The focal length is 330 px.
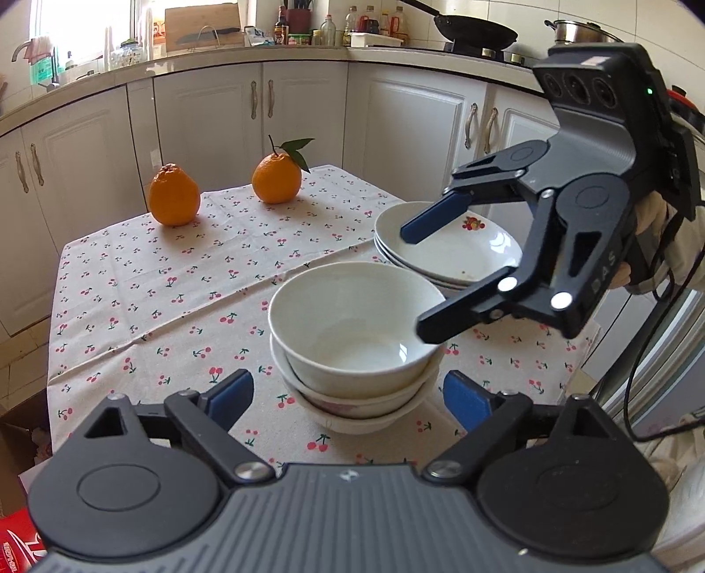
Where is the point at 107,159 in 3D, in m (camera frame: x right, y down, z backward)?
(-0.767, -0.434, -0.764)

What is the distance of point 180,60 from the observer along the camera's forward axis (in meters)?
0.704

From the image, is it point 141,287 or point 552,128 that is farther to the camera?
point 552,128

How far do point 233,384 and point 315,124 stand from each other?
129.5cm

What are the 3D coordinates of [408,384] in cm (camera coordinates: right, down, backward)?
(3.2, 4.8, -17.4)

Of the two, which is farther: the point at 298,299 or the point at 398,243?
the point at 398,243

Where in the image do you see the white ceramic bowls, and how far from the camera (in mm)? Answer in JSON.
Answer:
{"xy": [353, 348], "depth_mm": 226}

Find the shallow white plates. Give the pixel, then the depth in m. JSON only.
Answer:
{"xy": [445, 247], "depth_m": 0.426}

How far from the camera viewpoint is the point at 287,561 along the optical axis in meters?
0.035

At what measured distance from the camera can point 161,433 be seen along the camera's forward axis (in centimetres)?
8.3

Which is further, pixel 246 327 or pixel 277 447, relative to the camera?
pixel 246 327

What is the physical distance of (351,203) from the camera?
53.4cm

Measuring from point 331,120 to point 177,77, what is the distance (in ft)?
2.164

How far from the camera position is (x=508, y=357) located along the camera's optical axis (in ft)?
0.967

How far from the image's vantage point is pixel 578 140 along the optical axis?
0.476 ft

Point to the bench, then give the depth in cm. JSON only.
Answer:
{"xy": [146, 282], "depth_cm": 34.1}

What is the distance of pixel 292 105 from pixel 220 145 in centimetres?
31.6

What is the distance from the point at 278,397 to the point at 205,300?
0.147 meters

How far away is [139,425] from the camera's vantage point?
71 millimetres

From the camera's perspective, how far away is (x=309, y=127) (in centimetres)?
118.2
